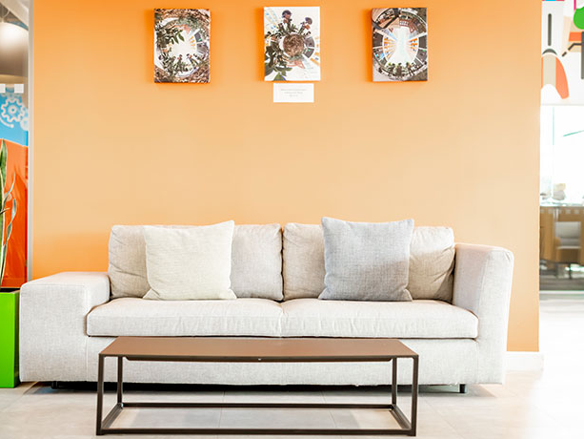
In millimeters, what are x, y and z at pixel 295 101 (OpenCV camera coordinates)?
(25, -778, 3822)

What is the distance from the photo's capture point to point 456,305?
10.8 feet

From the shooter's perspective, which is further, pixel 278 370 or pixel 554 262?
pixel 554 262

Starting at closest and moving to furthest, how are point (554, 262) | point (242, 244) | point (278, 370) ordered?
point (278, 370) → point (242, 244) → point (554, 262)

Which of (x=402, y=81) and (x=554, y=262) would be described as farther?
(x=554, y=262)

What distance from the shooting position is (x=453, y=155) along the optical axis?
3848 millimetres

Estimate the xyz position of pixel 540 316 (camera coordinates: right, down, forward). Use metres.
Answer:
(2.44, 0.95, 5.71)

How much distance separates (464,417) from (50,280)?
223cm

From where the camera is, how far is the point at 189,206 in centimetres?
382

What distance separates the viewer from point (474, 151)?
12.6 feet

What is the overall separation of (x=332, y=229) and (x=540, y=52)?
184 centimetres

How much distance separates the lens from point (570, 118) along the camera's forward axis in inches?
284

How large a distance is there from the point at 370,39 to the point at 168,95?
1.39 meters

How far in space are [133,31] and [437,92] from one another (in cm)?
205

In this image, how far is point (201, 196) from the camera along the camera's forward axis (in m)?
3.82

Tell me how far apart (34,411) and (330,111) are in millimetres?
2462

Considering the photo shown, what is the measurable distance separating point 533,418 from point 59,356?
2.34m

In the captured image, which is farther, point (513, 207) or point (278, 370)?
point (513, 207)

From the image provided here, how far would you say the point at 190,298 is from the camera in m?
3.25

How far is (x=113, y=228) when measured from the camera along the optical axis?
11.7 feet

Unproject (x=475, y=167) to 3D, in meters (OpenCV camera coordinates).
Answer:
(1.21, -0.34, 3.84)

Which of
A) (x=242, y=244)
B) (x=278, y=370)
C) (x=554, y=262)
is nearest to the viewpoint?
(x=278, y=370)

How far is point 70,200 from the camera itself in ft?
12.4
